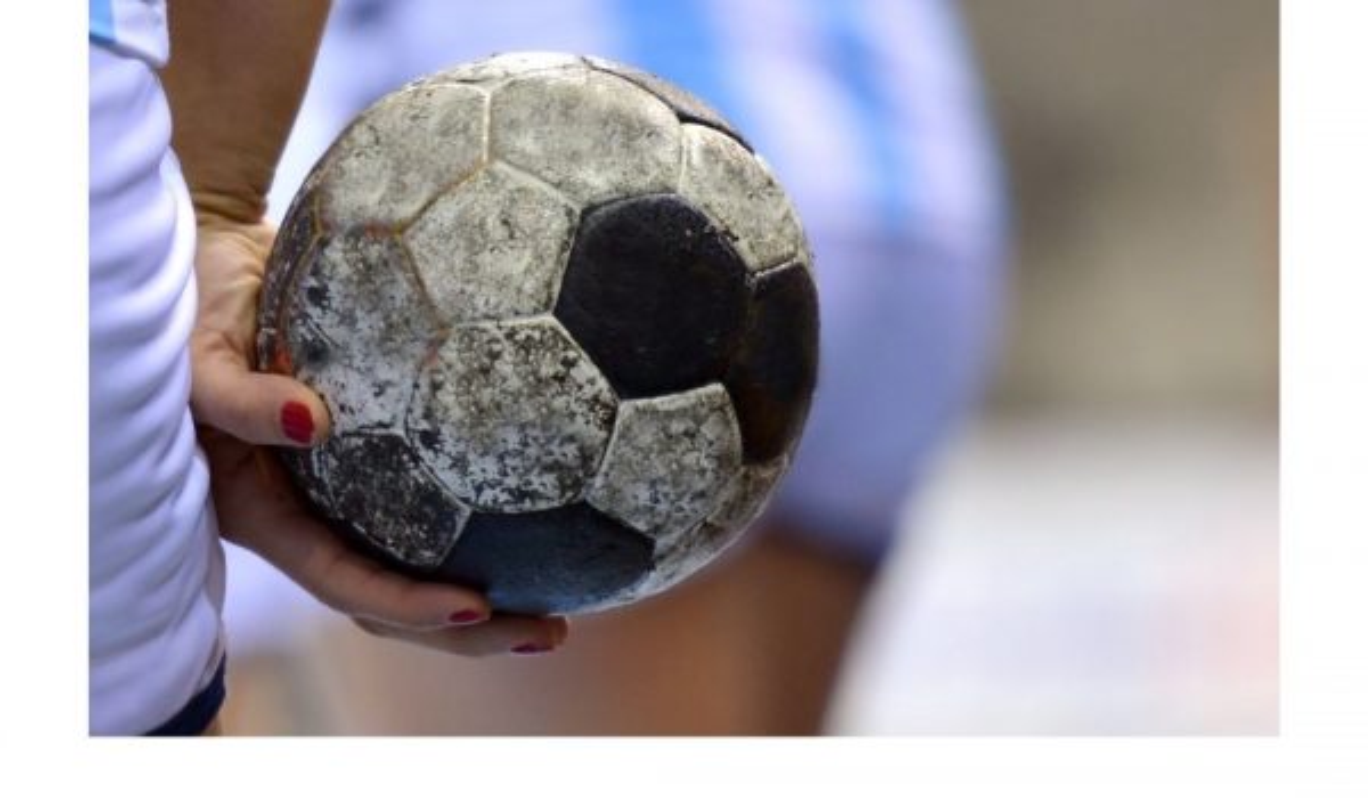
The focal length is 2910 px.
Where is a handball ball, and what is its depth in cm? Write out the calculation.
Location: (546, 331)
Edge pixels: (409, 85), (678, 577)
Apparent size = √((678 - 409)² + (577 - 85)²) = 561 px
Physical size ≈ 17.3 cm
Distance from the camera = focal length · physical size / apparent size = 2910 · 17.3 / 561 = 89.7 cm
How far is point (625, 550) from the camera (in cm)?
91.0
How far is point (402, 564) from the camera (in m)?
0.925
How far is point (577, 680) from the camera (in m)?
1.171
